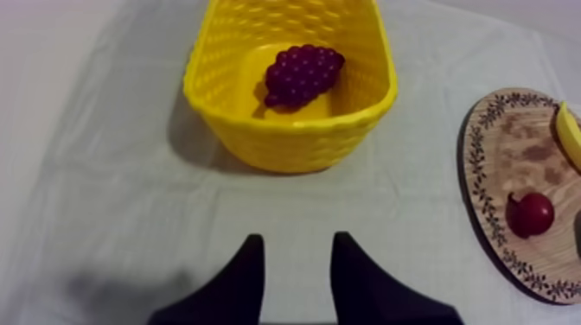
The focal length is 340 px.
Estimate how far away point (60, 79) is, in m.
0.424
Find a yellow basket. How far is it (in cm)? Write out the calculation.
Location: (285, 143)
Edges: (183, 86), (397, 86)
Span in pixels = 397 - 183 = 214 px
Real span ≈ 18.3 cm
Distance = focal length × real span / span in pixels = 340 × 18.3 / 214 = 29.1 cm
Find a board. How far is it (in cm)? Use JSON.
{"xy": [484, 173], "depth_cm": 34.6}
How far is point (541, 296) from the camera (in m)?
0.274
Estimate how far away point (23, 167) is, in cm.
35.7
